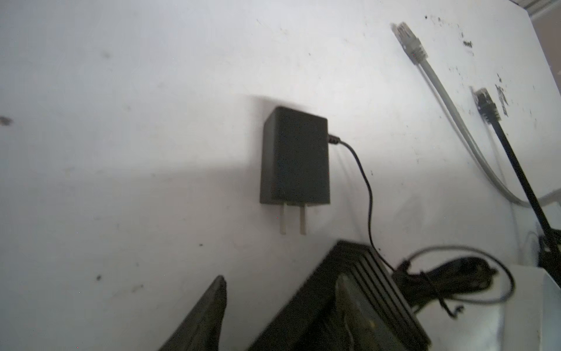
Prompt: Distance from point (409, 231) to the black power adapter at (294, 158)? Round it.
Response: Somewhere around 12 centimeters.

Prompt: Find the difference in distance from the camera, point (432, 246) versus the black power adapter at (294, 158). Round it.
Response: About 6 centimeters further away.

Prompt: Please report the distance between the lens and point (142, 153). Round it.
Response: 10 centimeters, roughly.

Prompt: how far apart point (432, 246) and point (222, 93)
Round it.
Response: About 20 centimeters apart.

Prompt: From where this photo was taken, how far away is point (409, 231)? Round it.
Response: That's 16 centimeters.

